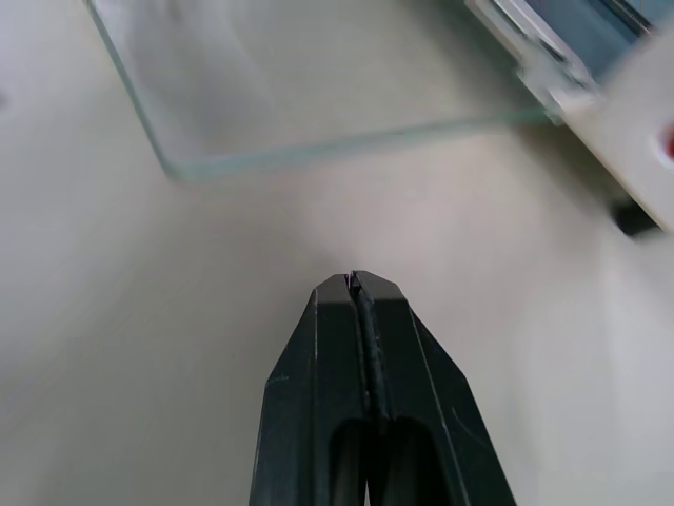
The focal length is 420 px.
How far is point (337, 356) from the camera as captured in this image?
64 mm

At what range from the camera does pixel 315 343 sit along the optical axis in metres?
0.066

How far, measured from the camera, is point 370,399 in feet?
0.201

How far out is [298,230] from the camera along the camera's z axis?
0.110 meters

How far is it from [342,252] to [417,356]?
2.00 inches

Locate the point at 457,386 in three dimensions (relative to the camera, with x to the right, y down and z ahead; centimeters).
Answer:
(1.8, 2.0, 6.1)

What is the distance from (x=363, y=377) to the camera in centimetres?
6.2

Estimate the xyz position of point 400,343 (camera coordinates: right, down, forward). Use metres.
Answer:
(0.011, 0.014, 0.065)

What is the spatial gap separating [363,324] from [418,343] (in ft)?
0.033

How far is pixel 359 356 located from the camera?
64 mm

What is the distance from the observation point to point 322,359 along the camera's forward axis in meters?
0.063

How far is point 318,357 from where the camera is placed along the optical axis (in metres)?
0.064

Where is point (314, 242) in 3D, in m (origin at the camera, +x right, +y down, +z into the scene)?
(-0.005, -0.003, 0.109)

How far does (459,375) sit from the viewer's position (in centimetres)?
6.2
